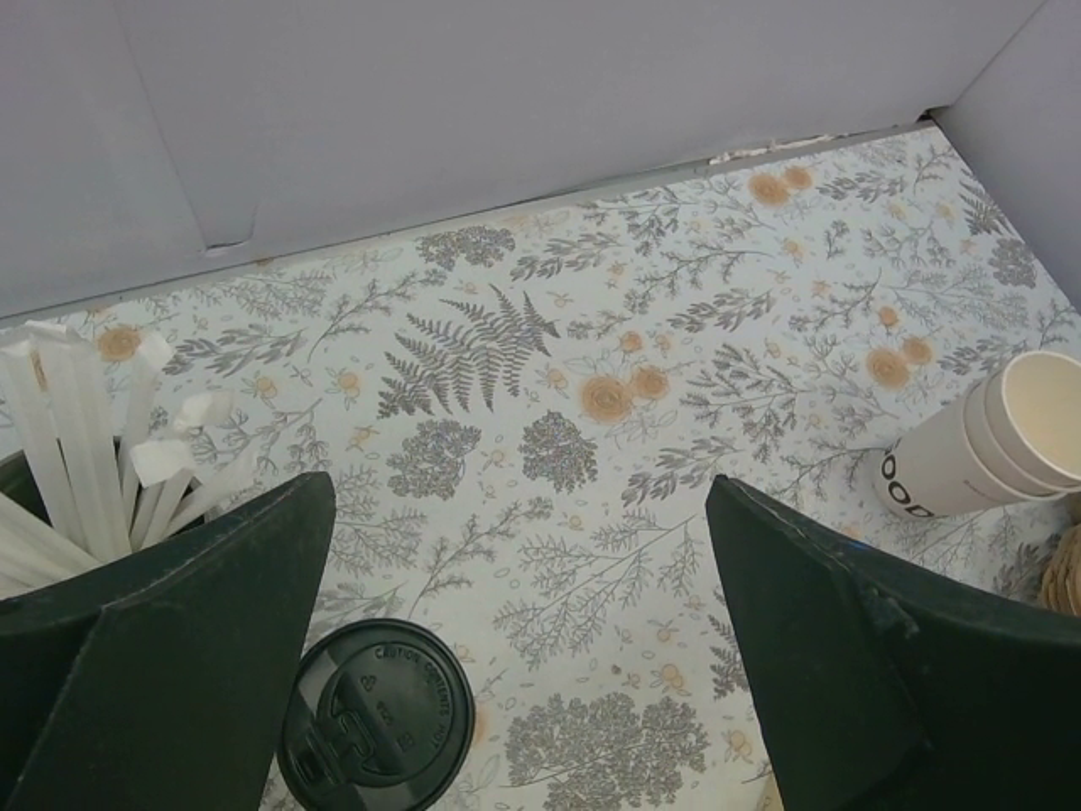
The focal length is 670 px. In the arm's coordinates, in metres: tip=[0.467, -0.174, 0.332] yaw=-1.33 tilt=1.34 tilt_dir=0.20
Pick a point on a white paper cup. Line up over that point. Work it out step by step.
White paper cup: at (1034, 397)
Where the gripper would land: (432, 651)
Offset right in the image ≈ 0.354 m
Offset up in the image ≈ 0.143 m
Image right, in the arm's axes = (cos(yaw), sin(yaw)) = (cos(-1.33), sin(-1.33)) = (0.238, -0.971)
Image up, in the arm's axes = (-sin(yaw), cos(yaw)) = (0.971, 0.238)
Move = offset right × image right + offset up × image up = 0.354 × (0.238, -0.971) + 0.143 × (0.971, 0.238) = (0.223, -0.310) m
Target = tip + move = (0.467, -0.174) + (0.223, -0.310) = (0.690, -0.484) m
Length of the move = √(0.223² + (-0.310)²) = 0.382 m
Lined up to begin with (within 0.02 m)? 0.382 ≥ 0.02, so no
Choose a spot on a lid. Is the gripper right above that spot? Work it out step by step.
Lid: at (377, 730)
Where the gripper would land: (432, 651)
Offset right in the image ≈ -0.028 m
Offset up in the image ≈ -0.048 m
Image right, in the arm's axes = (cos(yaw), sin(yaw)) = (cos(-1.33), sin(-1.33)) = (0.238, -0.971)
Image up, in the arm's axes = (-sin(yaw), cos(yaw)) = (0.971, 0.238)
Move = offset right × image right + offset up × image up = -0.028 × (0.238, -0.971) + (-0.048) × (0.971, 0.238) = (-0.053, 0.016) m
Target = tip + move = (0.467, -0.174) + (-0.053, 0.016) = (0.414, -0.158) m
Length of the move = √((-0.053)² + 0.016²) = 0.055 m
Lined up (within 0.02 m)? 0.055 ≥ 0.02, so no
